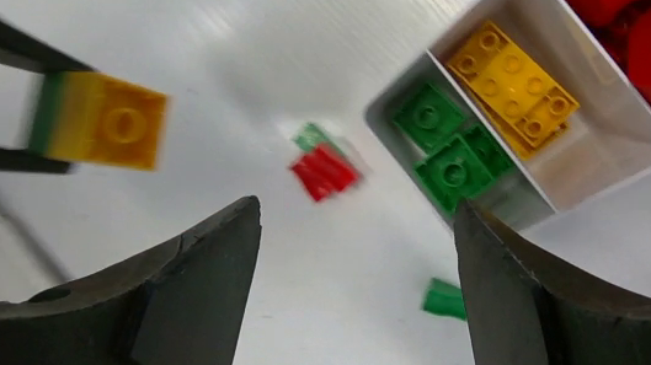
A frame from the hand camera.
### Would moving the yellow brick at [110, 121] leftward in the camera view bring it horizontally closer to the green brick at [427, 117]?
no

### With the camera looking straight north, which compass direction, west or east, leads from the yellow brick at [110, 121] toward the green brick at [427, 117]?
east

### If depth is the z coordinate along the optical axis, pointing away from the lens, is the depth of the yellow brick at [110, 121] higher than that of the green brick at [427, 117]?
no

